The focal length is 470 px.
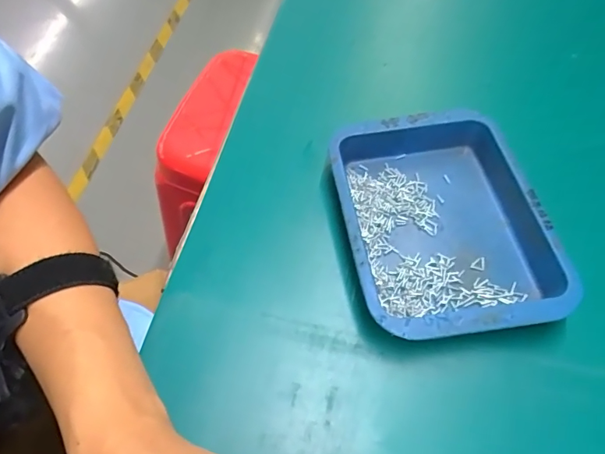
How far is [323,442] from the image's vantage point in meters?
0.253

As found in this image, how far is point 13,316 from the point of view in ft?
0.771

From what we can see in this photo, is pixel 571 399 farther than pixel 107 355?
Yes

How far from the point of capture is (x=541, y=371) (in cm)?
27.2

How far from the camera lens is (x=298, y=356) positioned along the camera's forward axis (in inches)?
10.80

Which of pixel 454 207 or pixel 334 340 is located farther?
pixel 454 207

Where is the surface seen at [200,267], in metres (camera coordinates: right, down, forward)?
(-0.067, 0.026, 0.307)

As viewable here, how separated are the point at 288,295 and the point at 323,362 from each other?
0.153 ft

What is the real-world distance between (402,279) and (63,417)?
19.9 cm

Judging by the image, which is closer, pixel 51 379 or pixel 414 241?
pixel 51 379

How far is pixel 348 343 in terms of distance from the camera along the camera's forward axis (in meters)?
0.282

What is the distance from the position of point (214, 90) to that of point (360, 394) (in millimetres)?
618

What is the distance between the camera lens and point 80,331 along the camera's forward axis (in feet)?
0.763

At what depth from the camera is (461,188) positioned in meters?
0.334

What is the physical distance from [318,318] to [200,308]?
0.238 feet

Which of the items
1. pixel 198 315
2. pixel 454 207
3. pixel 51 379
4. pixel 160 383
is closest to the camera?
pixel 51 379

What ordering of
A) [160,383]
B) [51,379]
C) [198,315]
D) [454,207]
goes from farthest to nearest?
1. [454,207]
2. [198,315]
3. [160,383]
4. [51,379]

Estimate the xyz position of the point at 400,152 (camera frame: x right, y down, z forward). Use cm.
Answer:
(7.0, -5.4, 34.6)

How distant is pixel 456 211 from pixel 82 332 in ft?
0.789

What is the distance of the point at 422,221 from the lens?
31.8 cm

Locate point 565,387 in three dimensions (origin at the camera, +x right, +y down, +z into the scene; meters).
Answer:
(0.142, 0.087, 0.268)

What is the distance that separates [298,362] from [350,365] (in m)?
0.030

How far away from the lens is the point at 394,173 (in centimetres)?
33.7
